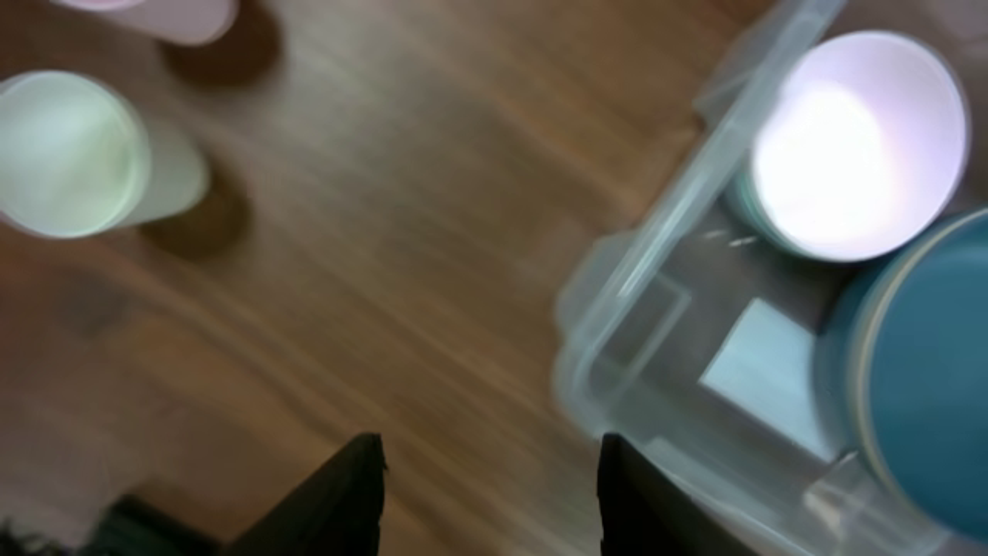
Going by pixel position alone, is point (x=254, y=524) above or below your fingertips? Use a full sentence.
In the frame, point (x=254, y=524) is below the fingertips.

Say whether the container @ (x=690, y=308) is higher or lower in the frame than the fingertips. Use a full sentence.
In the frame, the container @ (x=690, y=308) appears higher than the fingertips.

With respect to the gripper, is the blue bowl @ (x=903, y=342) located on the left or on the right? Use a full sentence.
The blue bowl @ (x=903, y=342) lies to the gripper's right.

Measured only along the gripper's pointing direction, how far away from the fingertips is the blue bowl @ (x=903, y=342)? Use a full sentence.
The forward distance from the fingertips along the gripper's axis to the blue bowl @ (x=903, y=342) is 20.8 centimetres.

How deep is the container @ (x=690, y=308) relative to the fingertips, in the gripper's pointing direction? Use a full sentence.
Moving straight along its axis, the tool tip reaches the level of the container @ (x=690, y=308) after 23.1 centimetres.

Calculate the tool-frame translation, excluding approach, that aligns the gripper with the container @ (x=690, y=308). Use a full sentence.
The in-plane displacement from the gripper axis to the container @ (x=690, y=308) amounts to 13.5 centimetres right and 9.8 centimetres down.

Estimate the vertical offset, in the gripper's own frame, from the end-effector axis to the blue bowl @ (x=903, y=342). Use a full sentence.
For the arm to point straight at the blue bowl @ (x=903, y=342), its up/down shift in the end effector's frame is 11.1 centimetres down.

